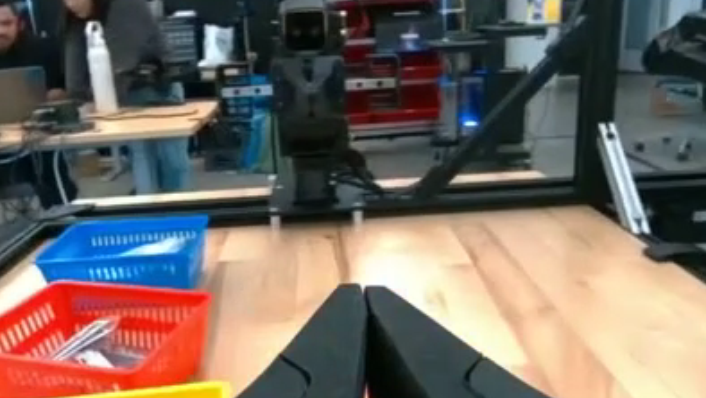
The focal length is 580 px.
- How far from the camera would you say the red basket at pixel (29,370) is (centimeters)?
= 36.1
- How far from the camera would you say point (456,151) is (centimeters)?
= 80.1
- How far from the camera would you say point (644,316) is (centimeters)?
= 50.2
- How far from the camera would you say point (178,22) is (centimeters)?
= 390.3
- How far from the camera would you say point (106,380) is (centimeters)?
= 35.1
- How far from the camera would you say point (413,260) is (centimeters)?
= 63.3
